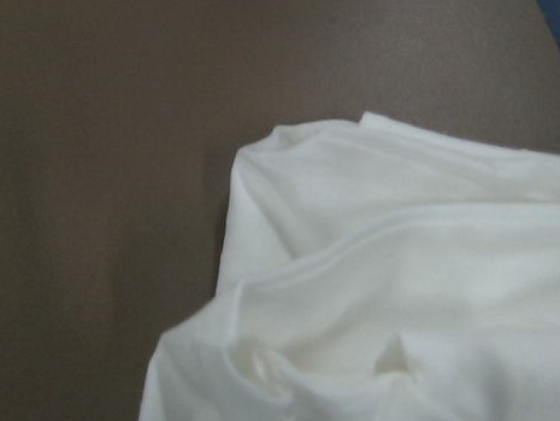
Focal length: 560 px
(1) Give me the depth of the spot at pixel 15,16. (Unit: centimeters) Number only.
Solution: 22.5
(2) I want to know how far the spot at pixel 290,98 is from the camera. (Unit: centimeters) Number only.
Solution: 21.2
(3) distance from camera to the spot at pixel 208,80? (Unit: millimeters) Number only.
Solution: 215
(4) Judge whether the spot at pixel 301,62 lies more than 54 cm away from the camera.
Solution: no
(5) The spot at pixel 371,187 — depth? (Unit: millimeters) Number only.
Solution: 197
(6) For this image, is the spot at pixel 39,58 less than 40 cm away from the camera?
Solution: yes
